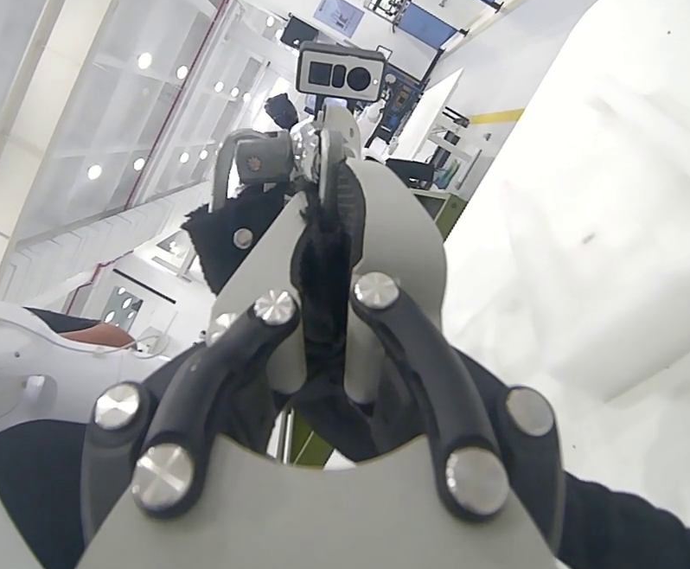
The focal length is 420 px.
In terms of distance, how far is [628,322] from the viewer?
0.822 ft

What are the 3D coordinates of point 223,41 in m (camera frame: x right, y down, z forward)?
(-1.767, -3.510, 5.423)

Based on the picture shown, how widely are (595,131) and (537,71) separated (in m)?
2.70

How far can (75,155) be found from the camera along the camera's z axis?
4.46 m

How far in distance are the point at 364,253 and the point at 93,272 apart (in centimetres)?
612.2

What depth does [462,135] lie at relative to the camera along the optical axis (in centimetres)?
329.2

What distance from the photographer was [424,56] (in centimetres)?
493.3

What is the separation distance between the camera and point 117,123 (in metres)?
4.78

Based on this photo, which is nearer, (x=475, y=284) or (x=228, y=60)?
(x=475, y=284)

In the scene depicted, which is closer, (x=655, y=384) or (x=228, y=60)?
(x=655, y=384)

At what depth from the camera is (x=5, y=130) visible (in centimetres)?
352.5

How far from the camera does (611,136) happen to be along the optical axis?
37.7 centimetres

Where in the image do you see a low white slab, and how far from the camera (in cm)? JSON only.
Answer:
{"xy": [681, 255], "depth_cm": 22.9}

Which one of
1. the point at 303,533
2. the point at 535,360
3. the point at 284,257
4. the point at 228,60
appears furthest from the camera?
the point at 228,60

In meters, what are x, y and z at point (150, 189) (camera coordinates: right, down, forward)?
(-2.877, -1.359, 5.849)

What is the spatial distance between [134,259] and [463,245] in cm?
569.9

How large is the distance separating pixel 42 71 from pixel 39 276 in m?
2.37

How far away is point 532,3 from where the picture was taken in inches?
128.21
